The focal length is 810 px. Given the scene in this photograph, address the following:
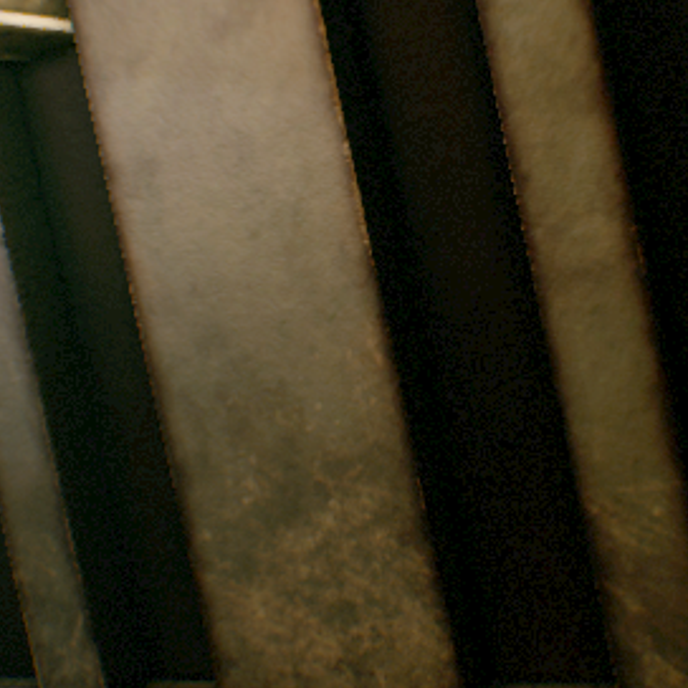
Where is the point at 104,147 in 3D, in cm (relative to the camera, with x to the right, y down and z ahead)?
(-136, -117, 475)

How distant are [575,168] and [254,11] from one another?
6.22 feet

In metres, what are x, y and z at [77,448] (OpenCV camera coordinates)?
(-1.65, 0.59, 5.62)

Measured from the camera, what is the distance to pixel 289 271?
14.6ft

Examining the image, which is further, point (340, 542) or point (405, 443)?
point (340, 542)

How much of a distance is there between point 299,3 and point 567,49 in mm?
1431

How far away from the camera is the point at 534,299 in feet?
14.1

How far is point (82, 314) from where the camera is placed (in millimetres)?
5593

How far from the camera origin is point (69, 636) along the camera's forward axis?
5792 mm

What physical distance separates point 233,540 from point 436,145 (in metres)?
2.56

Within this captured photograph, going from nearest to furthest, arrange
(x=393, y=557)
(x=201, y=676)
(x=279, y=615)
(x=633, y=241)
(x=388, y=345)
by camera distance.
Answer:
(x=633, y=241) → (x=388, y=345) → (x=393, y=557) → (x=279, y=615) → (x=201, y=676)

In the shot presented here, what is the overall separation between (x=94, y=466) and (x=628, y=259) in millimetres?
3755

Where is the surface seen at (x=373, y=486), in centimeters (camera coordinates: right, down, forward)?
(19, 72, 460)

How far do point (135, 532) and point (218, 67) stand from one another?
3167mm

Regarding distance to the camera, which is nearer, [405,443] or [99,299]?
[405,443]

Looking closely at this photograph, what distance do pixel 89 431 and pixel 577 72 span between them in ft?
12.8

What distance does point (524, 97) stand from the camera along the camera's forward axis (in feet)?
12.0

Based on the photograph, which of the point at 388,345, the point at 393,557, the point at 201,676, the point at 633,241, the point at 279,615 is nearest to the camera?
the point at 633,241

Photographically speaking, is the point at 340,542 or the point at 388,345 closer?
the point at 388,345

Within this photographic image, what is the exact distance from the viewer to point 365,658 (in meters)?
4.91

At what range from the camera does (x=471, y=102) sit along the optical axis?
413 cm

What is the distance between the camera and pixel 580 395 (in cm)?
395

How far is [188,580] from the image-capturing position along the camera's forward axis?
578cm
